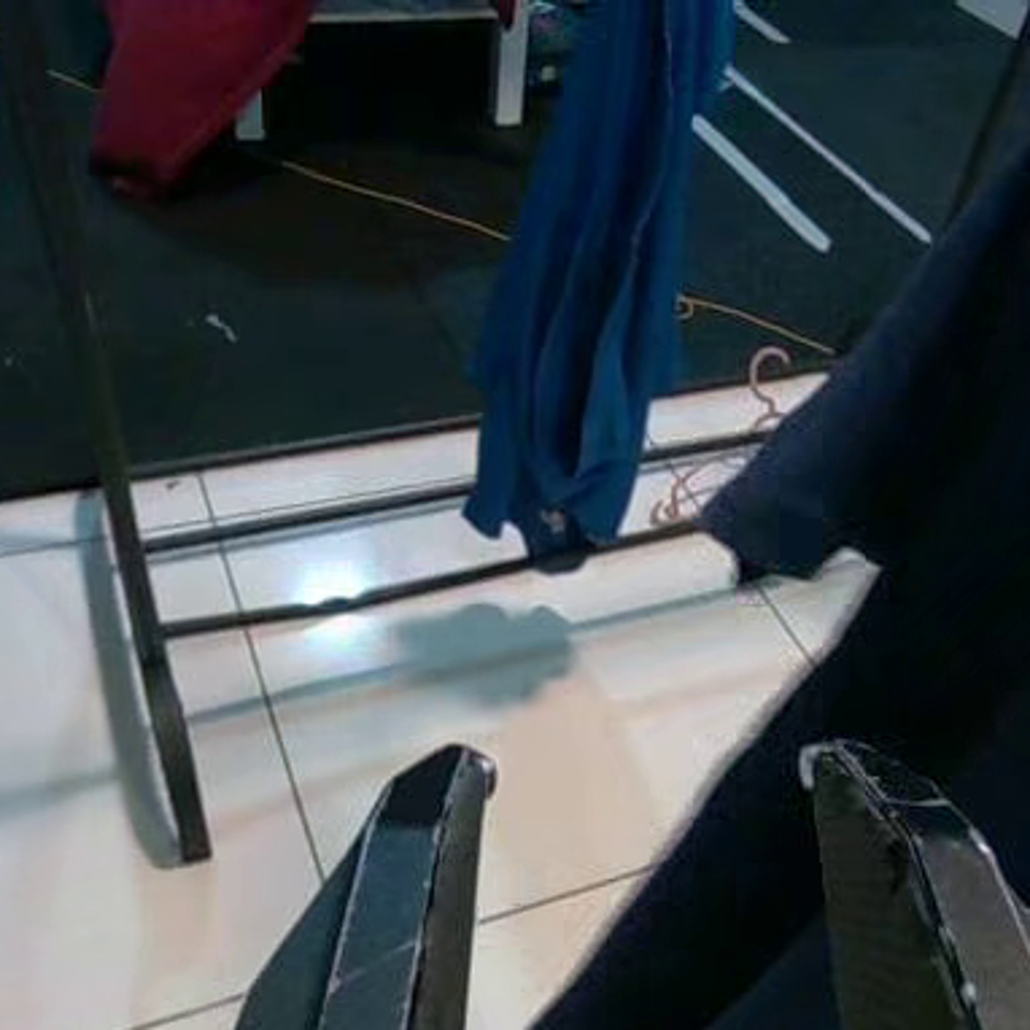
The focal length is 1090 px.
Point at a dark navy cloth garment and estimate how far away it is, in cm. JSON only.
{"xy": [578, 343], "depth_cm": 81.6}
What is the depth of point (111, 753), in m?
0.926
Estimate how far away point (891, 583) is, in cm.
32.6
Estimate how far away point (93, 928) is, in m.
0.830
